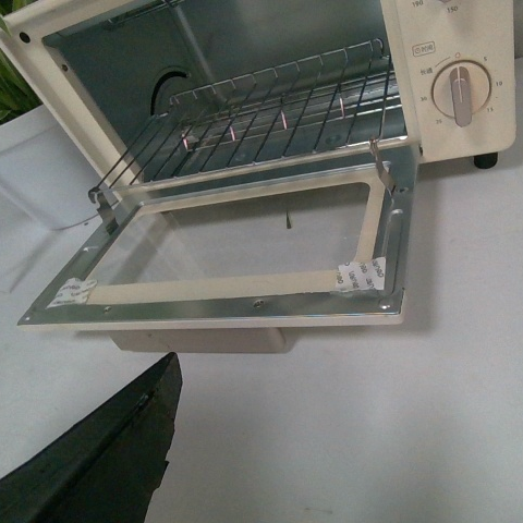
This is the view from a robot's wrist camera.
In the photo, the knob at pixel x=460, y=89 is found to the right of the gripper.
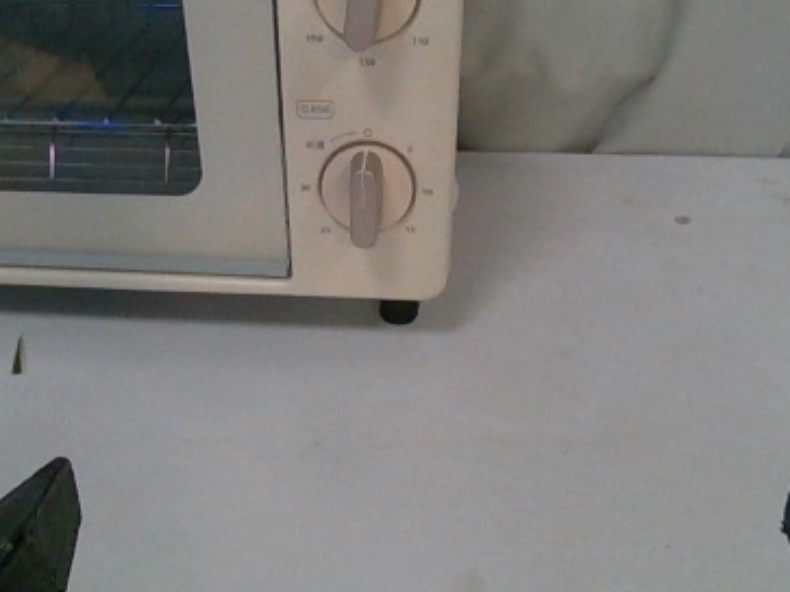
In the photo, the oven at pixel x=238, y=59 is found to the left of the gripper.
